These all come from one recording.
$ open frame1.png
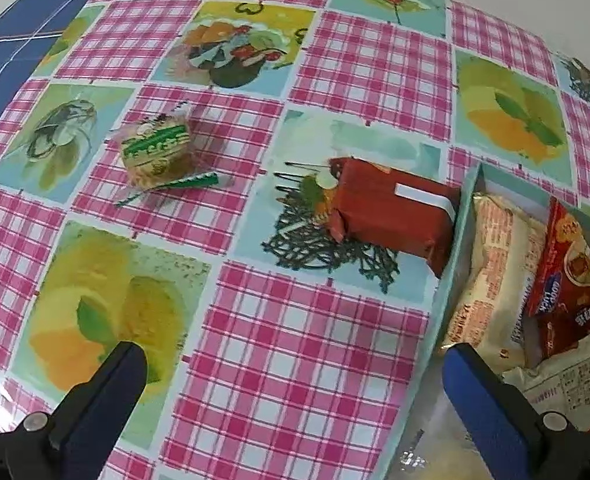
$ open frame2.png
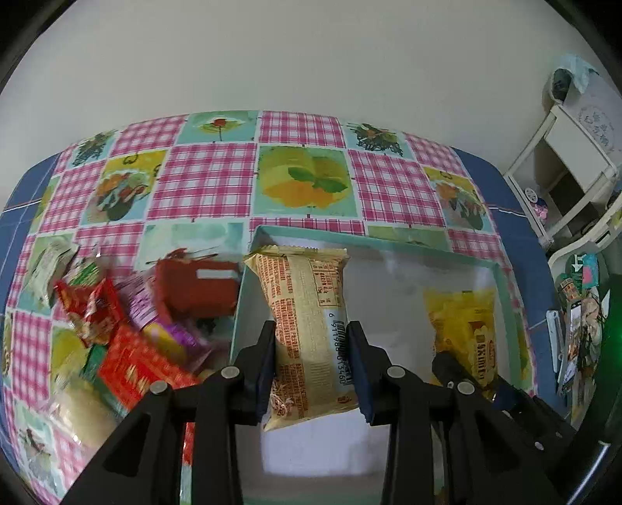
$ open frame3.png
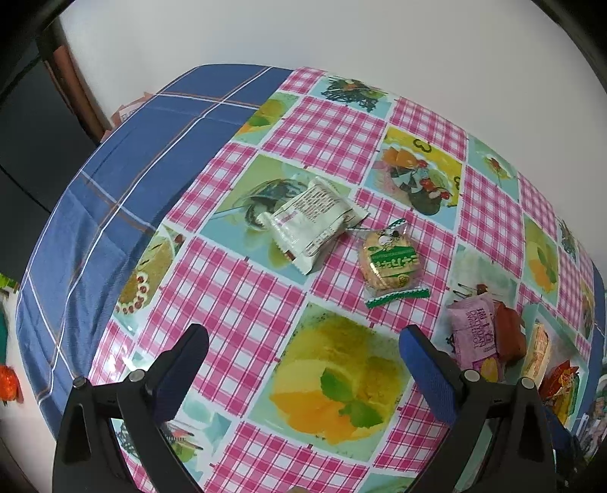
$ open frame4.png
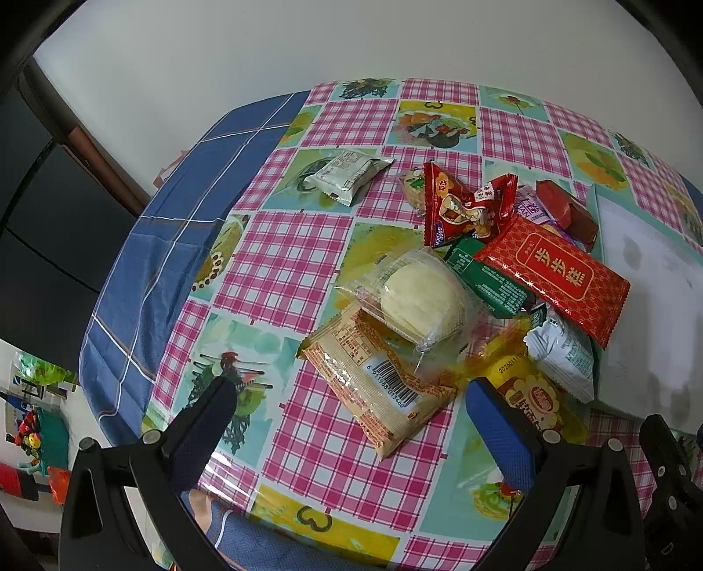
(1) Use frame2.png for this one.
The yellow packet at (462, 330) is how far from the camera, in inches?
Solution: 5 in
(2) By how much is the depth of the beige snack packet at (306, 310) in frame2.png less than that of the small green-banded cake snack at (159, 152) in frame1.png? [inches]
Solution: 4 in
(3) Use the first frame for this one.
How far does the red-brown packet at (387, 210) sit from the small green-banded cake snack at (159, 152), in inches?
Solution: 6 in
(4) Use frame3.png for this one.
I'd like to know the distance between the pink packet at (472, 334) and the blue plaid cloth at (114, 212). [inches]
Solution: 16 in
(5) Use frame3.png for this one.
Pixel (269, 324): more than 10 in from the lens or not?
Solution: no
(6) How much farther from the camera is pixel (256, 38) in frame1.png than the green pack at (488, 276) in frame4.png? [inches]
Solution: 4 in
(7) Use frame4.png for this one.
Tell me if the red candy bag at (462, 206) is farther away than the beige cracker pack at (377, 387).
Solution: yes
